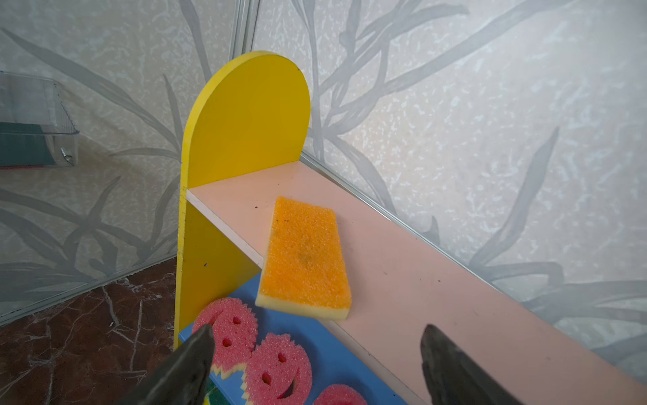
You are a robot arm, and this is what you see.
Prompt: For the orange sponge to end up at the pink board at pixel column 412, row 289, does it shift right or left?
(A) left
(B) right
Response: (B) right

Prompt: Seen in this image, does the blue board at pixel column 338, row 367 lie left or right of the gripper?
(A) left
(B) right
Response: (B) right

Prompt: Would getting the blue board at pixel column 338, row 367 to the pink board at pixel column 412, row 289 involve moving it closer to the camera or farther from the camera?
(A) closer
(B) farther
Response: (A) closer

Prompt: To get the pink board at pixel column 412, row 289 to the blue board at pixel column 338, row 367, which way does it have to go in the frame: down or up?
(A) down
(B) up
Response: (A) down

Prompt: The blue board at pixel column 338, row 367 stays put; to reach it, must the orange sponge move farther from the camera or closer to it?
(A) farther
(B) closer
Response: (A) farther

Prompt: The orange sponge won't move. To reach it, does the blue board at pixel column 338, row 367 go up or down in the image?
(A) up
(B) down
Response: (A) up

